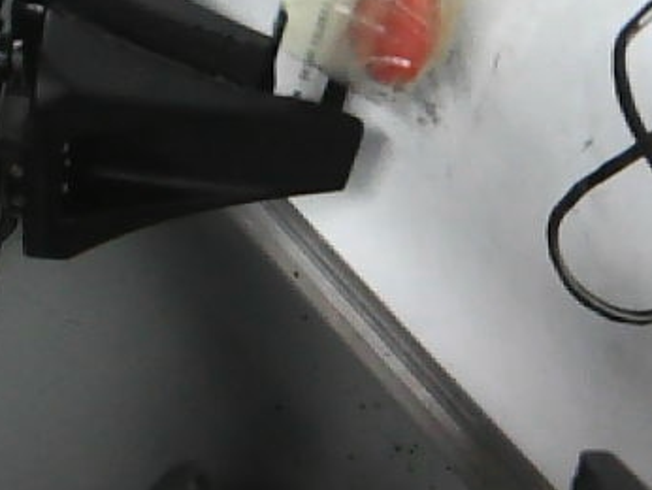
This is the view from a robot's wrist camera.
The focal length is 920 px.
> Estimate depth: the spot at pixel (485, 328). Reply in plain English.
Maybe 22.8 cm.
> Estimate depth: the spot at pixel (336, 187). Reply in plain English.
Maybe 22.5 cm.
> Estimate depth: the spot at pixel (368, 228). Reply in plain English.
Maybe 24.9 cm.
